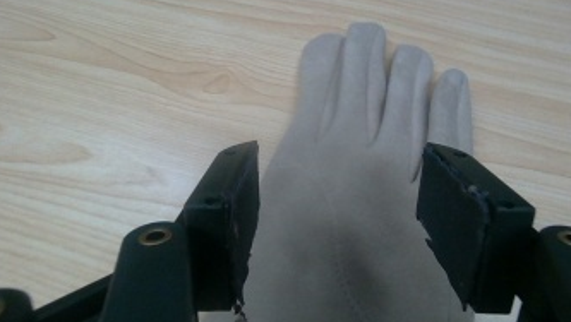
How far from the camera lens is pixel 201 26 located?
22.1 cm

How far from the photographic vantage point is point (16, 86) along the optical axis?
19.8 cm

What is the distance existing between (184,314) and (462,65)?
197 mm

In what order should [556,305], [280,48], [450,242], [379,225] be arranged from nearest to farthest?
[556,305]
[450,242]
[379,225]
[280,48]

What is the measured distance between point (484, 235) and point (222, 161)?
0.200ft

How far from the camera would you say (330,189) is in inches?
5.55

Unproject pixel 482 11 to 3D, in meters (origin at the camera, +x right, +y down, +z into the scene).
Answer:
(0.123, -0.093, 0.224)

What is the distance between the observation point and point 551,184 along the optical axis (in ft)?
0.522

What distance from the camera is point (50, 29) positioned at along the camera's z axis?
0.222 m

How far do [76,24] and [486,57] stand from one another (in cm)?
23.8

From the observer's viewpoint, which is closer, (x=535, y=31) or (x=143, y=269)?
(x=143, y=269)

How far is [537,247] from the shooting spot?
0.217 ft

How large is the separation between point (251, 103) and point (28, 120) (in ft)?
0.354

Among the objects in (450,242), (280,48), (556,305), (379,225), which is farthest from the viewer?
(280,48)

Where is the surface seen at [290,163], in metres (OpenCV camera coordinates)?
(0.002, 0.001, 0.149)

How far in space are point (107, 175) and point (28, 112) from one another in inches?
2.39

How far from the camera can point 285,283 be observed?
0.127 m

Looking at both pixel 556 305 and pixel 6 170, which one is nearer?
pixel 556 305

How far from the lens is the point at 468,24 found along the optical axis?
21.7cm

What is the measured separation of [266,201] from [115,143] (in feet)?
0.284

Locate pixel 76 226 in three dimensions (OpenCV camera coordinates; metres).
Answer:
(-0.085, 0.027, 0.155)

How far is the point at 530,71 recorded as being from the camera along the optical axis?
0.643 feet

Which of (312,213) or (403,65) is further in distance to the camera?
(403,65)
